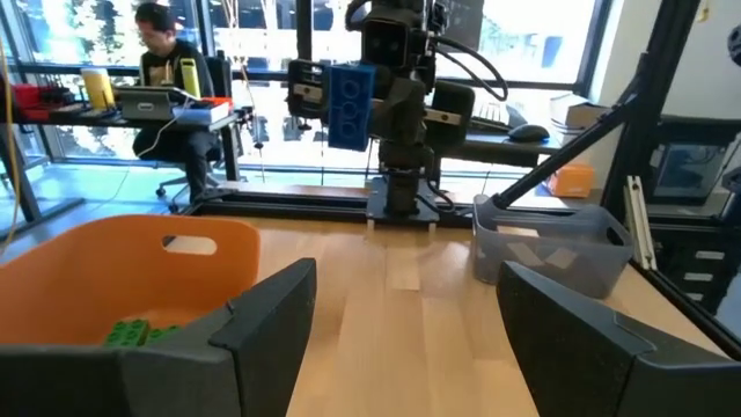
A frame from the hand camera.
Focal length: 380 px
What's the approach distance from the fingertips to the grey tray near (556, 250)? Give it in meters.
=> Roughly 0.327 meters.
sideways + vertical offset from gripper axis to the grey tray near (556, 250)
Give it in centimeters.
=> 21.7 centimeters right / 15.0 centimeters down.
